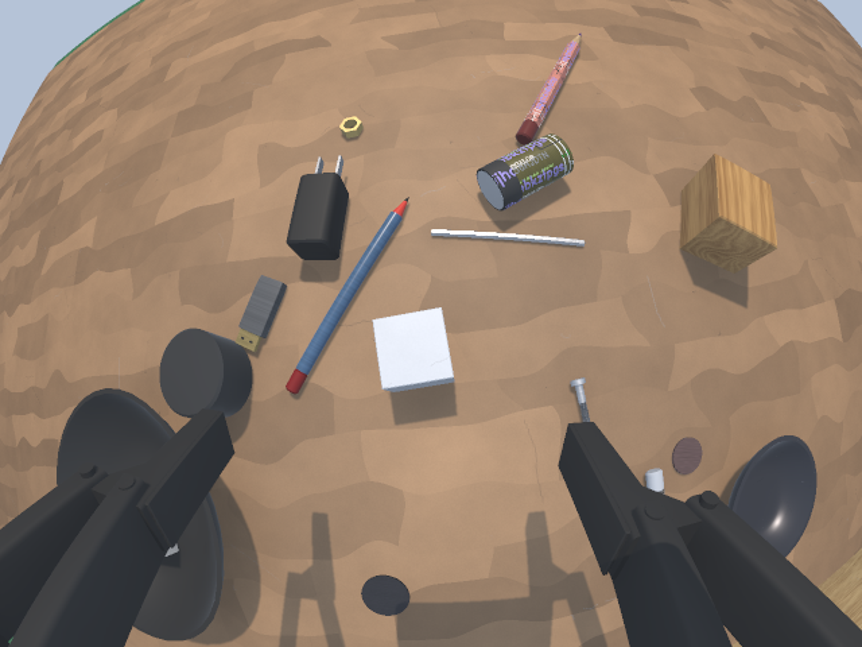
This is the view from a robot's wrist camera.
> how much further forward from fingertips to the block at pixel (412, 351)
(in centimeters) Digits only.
6.4
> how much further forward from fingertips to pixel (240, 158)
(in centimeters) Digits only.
17.0
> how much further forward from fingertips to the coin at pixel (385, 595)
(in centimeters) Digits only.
2.4
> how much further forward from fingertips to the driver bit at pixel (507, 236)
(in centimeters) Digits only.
11.7
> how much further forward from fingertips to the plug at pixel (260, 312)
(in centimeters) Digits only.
10.1
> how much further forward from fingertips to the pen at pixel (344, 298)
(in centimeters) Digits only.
10.1
